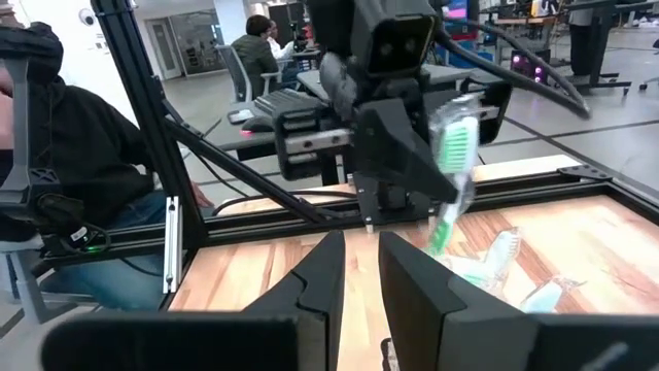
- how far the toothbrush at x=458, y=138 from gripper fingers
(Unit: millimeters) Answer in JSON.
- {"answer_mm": 88}
